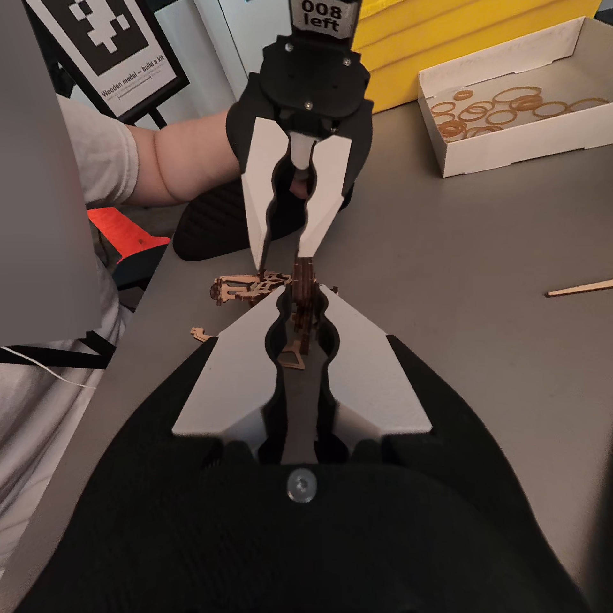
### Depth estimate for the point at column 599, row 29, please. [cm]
26.5 cm

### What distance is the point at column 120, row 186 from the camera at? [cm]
32.7 cm

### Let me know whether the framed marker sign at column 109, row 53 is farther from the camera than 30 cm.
yes

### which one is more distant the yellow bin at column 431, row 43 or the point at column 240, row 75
the point at column 240, row 75

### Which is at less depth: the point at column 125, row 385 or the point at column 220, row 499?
the point at column 220, row 499

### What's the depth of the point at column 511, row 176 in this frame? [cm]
23.1 cm

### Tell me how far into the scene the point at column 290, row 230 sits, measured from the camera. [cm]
28.0 cm

